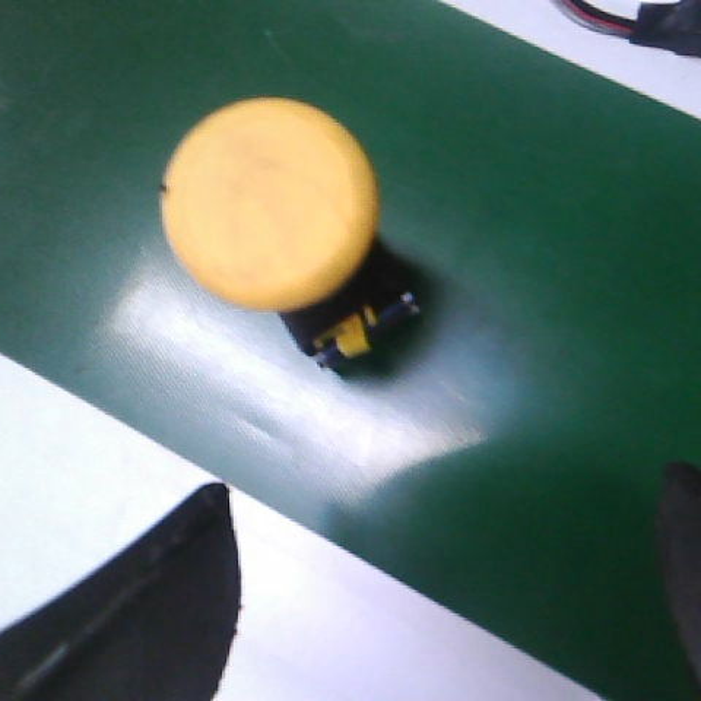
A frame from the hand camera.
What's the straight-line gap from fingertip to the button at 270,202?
60 mm
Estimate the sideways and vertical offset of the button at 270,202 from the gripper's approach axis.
left: 29 mm; up: 50 mm
